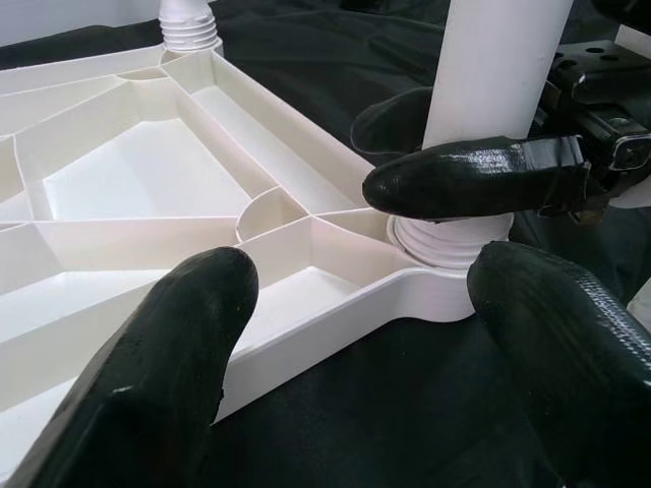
[INFO] the threaded collar at [448, 239] distance to camera: 5.9 inches.
[INFO] the spot at pixel [33, 200] distance to camera: 8.3 inches.
[INFO] the spot at pixel [299, 56] distance to camera: 15.4 inches.
[INFO] the spot at pixel [198, 237] distance to camera: 7.2 inches.
[INFO] the spot at pixel [157, 376] distance to camera: 2.3 inches.
